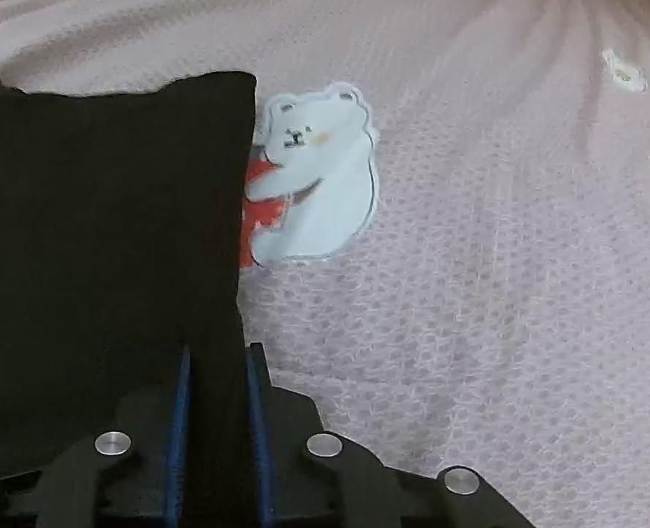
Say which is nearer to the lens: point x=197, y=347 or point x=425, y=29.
point x=197, y=347
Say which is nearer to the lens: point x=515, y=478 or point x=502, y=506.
point x=502, y=506
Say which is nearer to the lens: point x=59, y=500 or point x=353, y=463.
point x=59, y=500
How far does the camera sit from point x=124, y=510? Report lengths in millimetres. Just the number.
59
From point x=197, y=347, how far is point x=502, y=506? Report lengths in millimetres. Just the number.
87
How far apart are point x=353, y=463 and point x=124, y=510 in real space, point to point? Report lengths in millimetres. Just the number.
40
